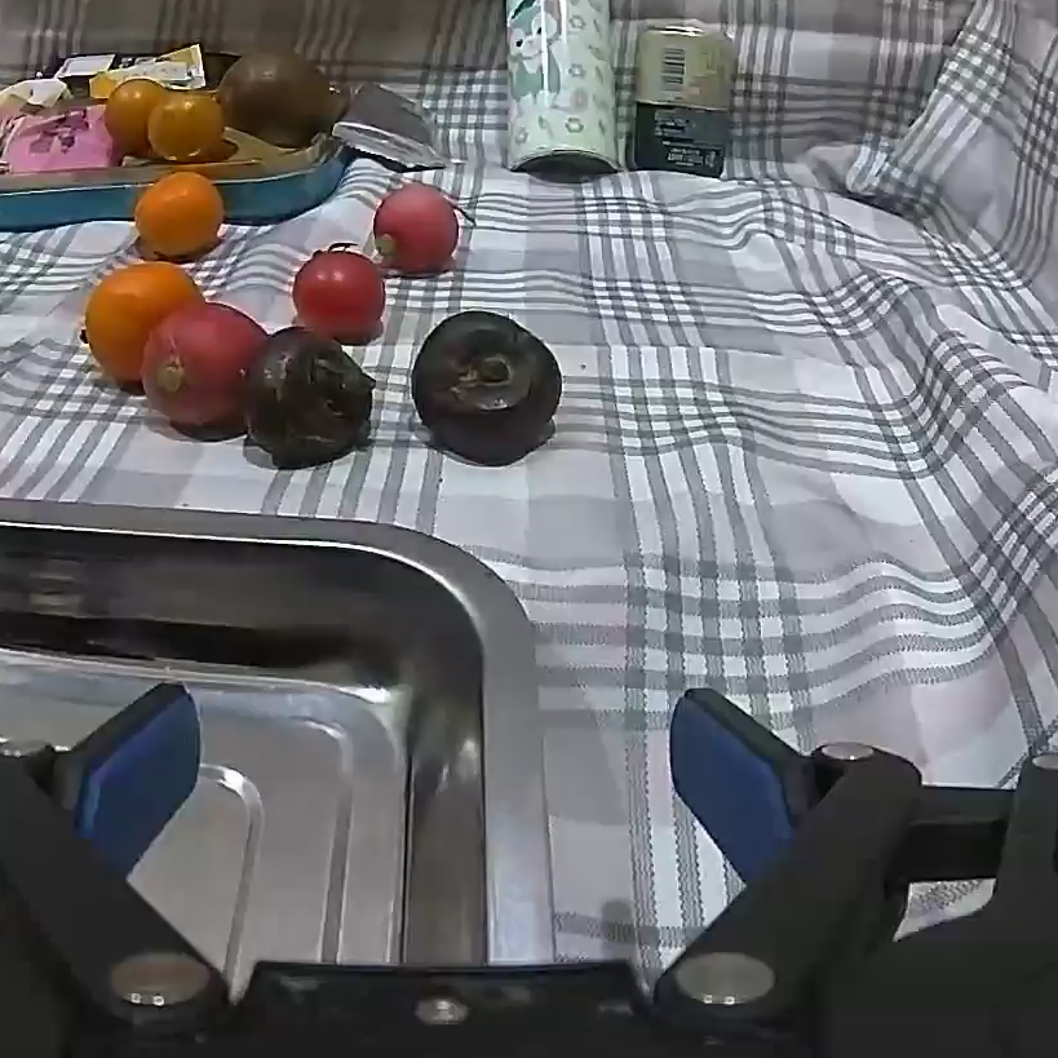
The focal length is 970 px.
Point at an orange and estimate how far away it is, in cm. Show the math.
Pixel: (132, 297)
Edges: (97, 362), (170, 263)
Apparent span = √((170 - 97)² + (362 - 263)²) = 123 px
Actual span ≈ 4.2 cm
Distance from the camera = focal length · actual span / apparent span = 970 · 4.2 / 123 = 33.1 cm
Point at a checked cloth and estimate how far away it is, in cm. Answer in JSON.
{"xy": [1028, 408], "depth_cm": 25.5}
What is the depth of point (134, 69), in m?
0.574
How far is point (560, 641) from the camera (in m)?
0.230
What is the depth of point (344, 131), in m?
0.496
